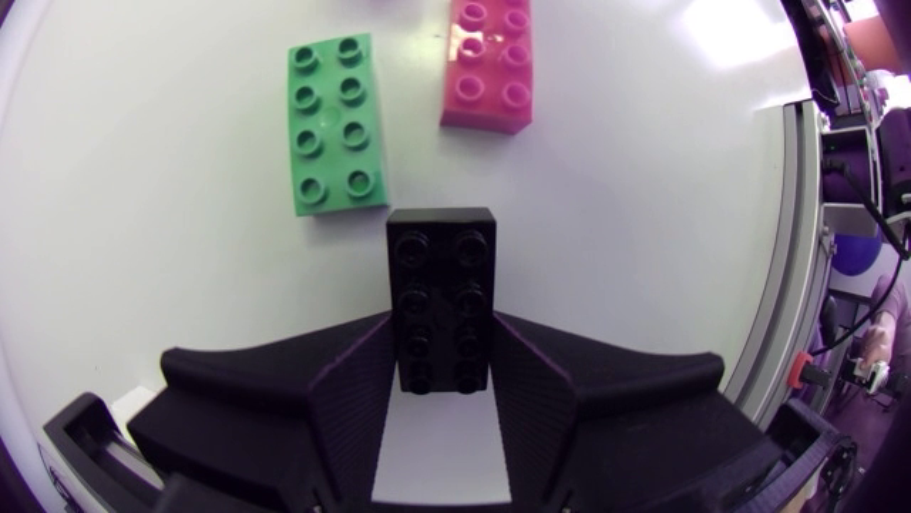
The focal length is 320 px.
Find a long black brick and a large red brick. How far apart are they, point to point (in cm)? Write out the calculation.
Long black brick: at (443, 298), depth ~ 9.7 cm
Large red brick: at (487, 64), depth ~ 10.1 cm
Gap across the image ~ 7.9 cm
Depth gap = 10.1 - 9.7 = 0.4 cm
Total distance = sqrt(gap across the image**2 + depth gap**2) = sqrt(7.9**2 + 0.4**2) = 7.9 cm
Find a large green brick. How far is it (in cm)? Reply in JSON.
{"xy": [338, 123], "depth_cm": 9.8}
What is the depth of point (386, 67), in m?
0.12
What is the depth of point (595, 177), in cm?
12.7
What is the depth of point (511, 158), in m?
0.12
